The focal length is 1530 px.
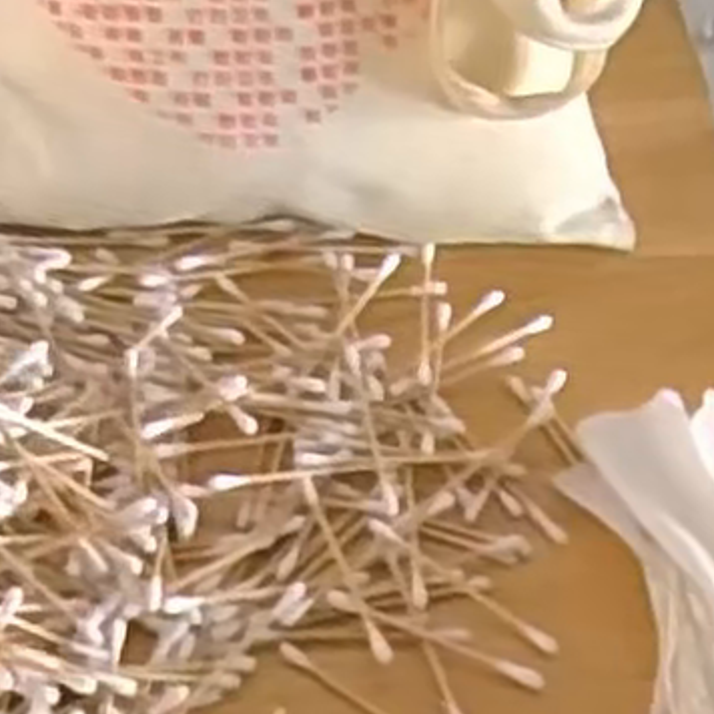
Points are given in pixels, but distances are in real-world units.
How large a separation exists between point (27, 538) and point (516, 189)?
22.0 centimetres

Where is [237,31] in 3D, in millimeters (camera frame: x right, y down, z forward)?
(-42, -114, 528)

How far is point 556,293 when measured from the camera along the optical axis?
0.590 m

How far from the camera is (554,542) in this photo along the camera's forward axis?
53.1 cm

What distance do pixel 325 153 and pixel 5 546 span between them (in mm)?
179

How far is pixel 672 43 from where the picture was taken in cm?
65.5

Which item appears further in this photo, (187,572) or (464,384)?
(464,384)

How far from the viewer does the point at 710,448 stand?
0.532 meters

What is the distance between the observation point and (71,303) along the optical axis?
22.37 inches

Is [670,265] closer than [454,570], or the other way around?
[454,570]

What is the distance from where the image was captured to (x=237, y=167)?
1.846 ft

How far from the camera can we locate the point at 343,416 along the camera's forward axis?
0.544m

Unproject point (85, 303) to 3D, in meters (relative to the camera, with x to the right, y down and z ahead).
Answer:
(-0.102, -0.020, 0.570)

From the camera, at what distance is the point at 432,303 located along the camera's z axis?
580mm

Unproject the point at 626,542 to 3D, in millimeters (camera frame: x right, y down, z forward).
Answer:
(88, 60, 518)

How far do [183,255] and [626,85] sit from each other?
7.99 inches

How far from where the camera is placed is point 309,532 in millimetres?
521

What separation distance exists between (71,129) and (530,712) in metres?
0.263

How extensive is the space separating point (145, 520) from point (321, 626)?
2.60 inches

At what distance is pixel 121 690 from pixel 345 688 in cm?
7.0
